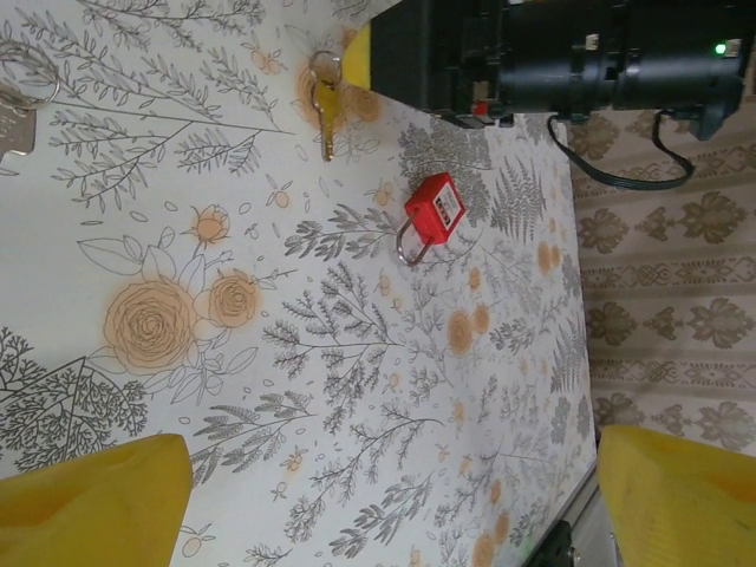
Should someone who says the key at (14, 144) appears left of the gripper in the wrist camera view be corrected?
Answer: No.
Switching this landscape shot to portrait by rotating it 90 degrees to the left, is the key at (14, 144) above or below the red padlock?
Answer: Below.
